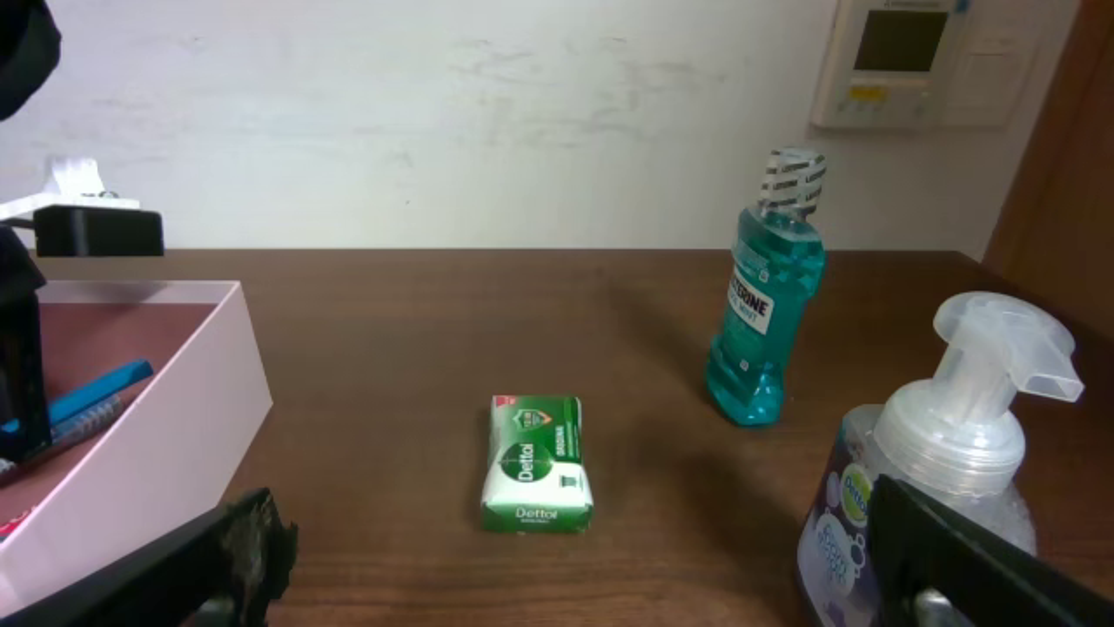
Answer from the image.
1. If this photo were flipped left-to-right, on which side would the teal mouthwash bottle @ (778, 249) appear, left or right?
left
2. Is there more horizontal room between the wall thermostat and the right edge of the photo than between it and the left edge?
no
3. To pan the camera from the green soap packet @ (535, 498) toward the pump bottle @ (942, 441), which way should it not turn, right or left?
left
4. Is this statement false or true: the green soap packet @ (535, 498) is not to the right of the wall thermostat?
true
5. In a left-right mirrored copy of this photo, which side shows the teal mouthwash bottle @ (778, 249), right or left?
left
